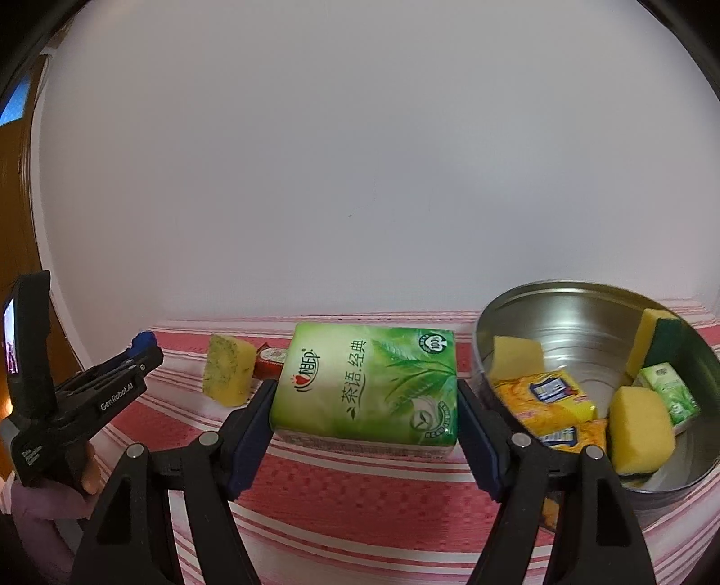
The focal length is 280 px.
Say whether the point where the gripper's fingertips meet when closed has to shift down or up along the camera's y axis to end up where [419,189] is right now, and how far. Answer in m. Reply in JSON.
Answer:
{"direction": "up", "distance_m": 0.187}

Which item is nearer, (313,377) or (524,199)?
(313,377)

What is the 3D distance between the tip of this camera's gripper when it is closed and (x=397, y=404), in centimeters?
3.6

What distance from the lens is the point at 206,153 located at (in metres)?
0.352

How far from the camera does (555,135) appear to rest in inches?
9.72

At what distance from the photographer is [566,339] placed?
0.265 m

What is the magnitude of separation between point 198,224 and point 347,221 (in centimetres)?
27.5

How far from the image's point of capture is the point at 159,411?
25.8 centimetres

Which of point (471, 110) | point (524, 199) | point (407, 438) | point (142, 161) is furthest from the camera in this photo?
point (142, 161)

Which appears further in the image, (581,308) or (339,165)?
(339,165)

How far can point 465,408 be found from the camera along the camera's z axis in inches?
3.57

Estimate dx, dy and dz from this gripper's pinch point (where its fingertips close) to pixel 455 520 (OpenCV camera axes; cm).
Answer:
(6.0, 10.2, 0.4)

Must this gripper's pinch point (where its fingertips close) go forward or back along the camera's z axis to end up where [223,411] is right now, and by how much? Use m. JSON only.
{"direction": "forward", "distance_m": 0.129}

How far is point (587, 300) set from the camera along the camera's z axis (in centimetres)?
25.9

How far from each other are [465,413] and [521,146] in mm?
347

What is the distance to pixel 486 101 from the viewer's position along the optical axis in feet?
0.825

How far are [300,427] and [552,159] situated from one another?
403 mm

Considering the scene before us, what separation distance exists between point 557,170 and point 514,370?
0.907 feet

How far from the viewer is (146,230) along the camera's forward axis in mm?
445

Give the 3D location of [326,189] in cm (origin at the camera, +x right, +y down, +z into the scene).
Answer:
(-4.7, -16.0, 35.4)

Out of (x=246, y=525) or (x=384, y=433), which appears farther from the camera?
(x=246, y=525)

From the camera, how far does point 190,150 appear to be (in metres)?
0.353

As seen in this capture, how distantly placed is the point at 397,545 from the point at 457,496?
0.053 m

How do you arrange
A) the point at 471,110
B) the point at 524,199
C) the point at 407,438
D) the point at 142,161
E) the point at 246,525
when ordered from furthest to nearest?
the point at 142,161, the point at 524,199, the point at 471,110, the point at 246,525, the point at 407,438

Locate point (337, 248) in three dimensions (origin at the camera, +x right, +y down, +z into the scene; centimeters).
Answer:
(-3.3, -8.3, 39.0)

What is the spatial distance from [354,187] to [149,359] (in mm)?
312

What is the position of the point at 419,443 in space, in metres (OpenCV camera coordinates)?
(0.021, 0.048, 0.088)
